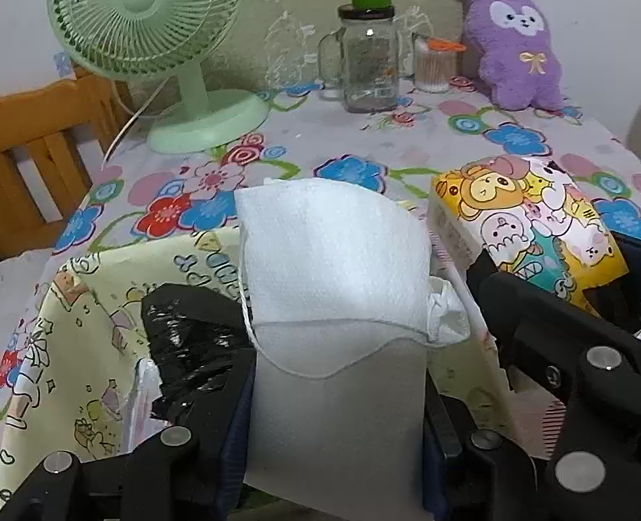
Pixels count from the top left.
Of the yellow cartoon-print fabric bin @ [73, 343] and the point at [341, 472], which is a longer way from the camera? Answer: The farther one is the yellow cartoon-print fabric bin @ [73, 343].
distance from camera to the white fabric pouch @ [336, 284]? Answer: That's 0.093 metres.
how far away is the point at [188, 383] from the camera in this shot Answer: 0.166 metres, roughly.
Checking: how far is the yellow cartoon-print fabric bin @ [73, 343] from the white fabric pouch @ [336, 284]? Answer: They're about 0.164 metres apart.
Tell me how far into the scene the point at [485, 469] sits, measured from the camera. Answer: Looks like 0.066 metres.
